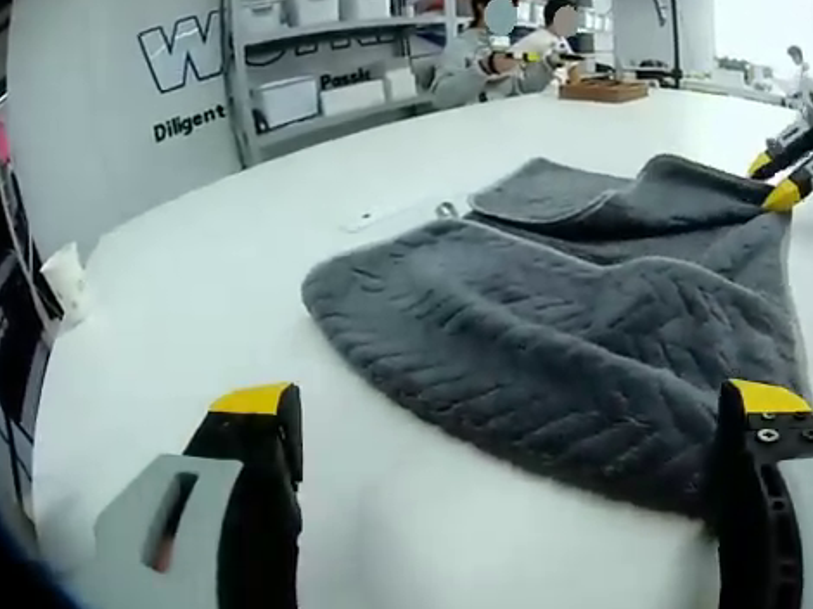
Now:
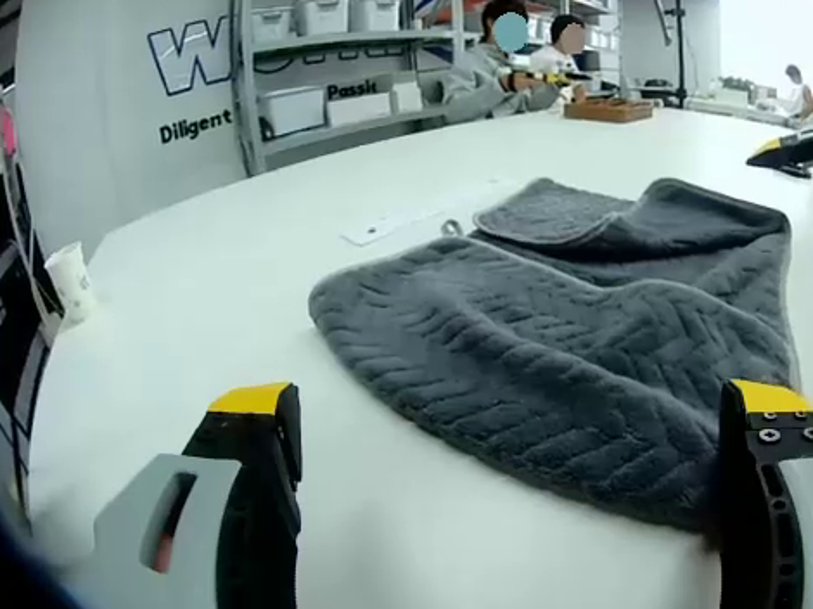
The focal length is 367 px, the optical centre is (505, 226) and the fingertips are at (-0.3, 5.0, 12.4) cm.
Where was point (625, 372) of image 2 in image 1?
[626, 353]
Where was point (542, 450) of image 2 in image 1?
[542, 435]
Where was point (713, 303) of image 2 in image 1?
[714, 280]
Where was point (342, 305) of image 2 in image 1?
[335, 291]
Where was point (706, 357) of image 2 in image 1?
[710, 335]
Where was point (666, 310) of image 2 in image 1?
[667, 288]
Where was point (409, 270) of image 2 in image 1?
[402, 253]
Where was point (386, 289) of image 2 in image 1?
[380, 273]
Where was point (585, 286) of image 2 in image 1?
[583, 264]
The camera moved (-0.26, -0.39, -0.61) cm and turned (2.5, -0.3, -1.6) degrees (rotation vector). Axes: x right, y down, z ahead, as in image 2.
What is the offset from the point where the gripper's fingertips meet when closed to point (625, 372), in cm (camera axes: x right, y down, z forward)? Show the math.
Match in image 1: (626, 353)
Lens distortion: too large to triangulate
Depth by eye ~ 18.1 cm
Right of the camera ~ 6.5 cm
Down from the camera ~ 7.9 cm
From the fingertips = (right, down, depth) - fingertips = (6.5, 7.9, 18.1) - (-0.3, 5.0, 12.4) = (6.8, 2.9, 5.7) cm
Is that point where the fingertips would close? no
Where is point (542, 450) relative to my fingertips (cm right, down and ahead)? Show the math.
Match in image 1: (542, 435)
Lens distortion: too large to triangulate
Depth by eye ~ 14.3 cm
Right of the camera ~ 1.7 cm
Down from the camera ~ 10.1 cm
From the fingertips = (right, down, depth) - fingertips = (1.7, 10.1, 14.3) - (-0.3, 5.0, 12.4) = (2.0, 5.1, 1.9) cm
Is that point where the fingertips would close? no
